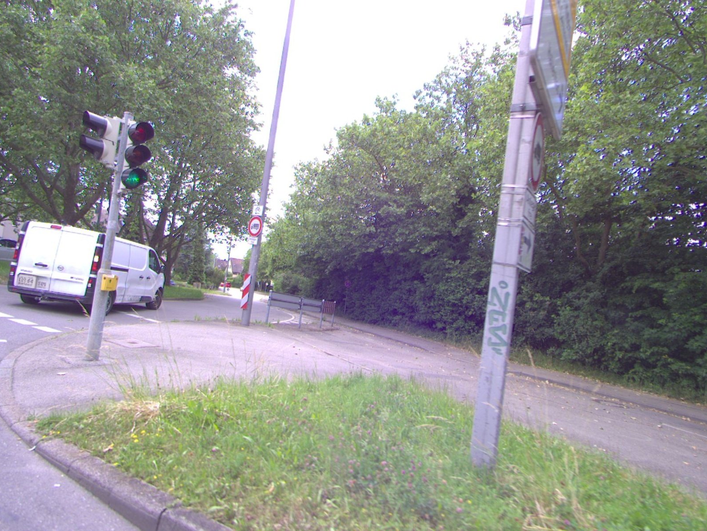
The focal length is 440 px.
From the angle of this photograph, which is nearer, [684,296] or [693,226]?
[684,296]

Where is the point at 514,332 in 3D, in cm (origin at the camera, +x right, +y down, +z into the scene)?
(128, 51, 339)

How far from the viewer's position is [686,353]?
1239 cm

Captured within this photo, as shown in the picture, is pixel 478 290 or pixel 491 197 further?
pixel 478 290

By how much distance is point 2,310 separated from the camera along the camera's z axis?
9326mm

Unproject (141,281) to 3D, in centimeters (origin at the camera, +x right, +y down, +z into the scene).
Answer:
(-612, 46, 1289)

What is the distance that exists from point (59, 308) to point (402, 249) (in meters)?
15.7

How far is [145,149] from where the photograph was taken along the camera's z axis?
18.7ft

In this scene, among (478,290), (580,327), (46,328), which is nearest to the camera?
(46,328)

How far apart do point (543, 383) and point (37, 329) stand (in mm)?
12063

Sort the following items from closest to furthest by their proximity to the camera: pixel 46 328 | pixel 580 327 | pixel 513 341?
pixel 513 341 → pixel 46 328 → pixel 580 327

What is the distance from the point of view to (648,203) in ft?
42.3

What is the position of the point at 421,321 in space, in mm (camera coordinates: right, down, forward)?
(3487, 2747, 22029)

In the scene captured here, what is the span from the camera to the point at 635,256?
570 inches

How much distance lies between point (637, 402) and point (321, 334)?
34.0 ft

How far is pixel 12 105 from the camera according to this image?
1493cm

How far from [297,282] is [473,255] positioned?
2563cm

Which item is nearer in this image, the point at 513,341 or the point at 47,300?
the point at 513,341

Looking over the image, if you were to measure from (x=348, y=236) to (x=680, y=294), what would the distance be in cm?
1745

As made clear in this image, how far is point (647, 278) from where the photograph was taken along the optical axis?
553 inches

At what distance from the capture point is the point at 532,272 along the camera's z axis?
3.61 m

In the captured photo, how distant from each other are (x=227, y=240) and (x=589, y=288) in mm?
37412

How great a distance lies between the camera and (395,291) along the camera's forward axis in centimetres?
2473
